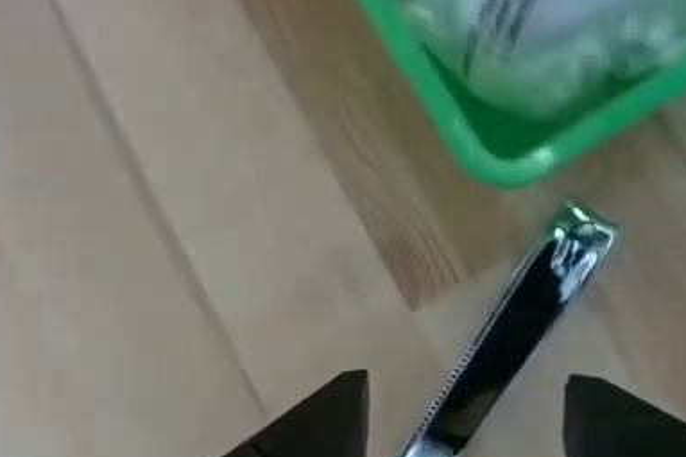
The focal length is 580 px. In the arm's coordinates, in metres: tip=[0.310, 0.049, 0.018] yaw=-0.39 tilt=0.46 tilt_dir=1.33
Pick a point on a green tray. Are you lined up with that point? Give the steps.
Green tray: at (556, 138)
Going straight down, the gripper lands at: (464, 382)
Gap right in the image ~ 0.012 m
Gap up in the image ~ 0.039 m
Image right, in the arm's axes = (cos(yaw), sin(yaw)) = (cos(-0.39), sin(-0.39)) = (0.925, -0.380)
Image up, in the arm's axes = (-sin(yaw), cos(yaw)) = (0.380, 0.925)
Move = gap right * image right + gap up * image up = 0.012 * (0.925, -0.380) + 0.039 * (0.380, 0.925) = (0.026, 0.032) m
Target = tip + move = (0.310, 0.049) + (0.026, 0.032) = (0.336, 0.081) m
Distance to move = sqrt(0.026**2 + 0.032**2) = 0.041 m
Lined up (within 0.02 m)? 0.041 >= 0.02, so no
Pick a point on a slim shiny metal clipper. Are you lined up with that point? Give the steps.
Slim shiny metal clipper: at (500, 355)
Going straight down, the gripper lands at: (464, 382)
Gap right in the image ~ 0.009 m
Gap up in the image ~ 0.007 m
Image right, in the arm's axes = (cos(yaw), sin(yaw)) = (cos(-0.39), sin(-0.39)) = (0.925, -0.380)
Image up, in the arm's axes = (-sin(yaw), cos(yaw)) = (0.380, 0.925)
Move = gap right * image right + gap up * image up = 0.009 * (0.925, -0.380) + 0.007 * (0.380, 0.925) = (0.011, 0.003) m
Target = tip + move = (0.310, 0.049) + (0.011, 0.003) = (0.321, 0.052) m
Distance to move = sqrt(0.011**2 + 0.003**2) = 0.011 m
Lined up (within 0.02 m)? 0.011 < 0.02, so yes
